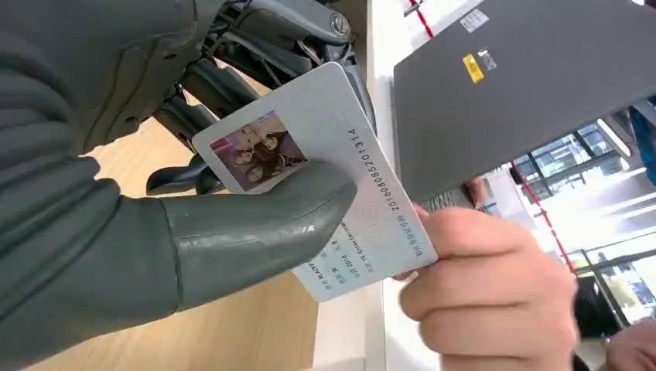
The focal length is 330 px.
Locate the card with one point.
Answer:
(329, 124)

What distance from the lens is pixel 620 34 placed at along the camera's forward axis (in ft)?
0.965
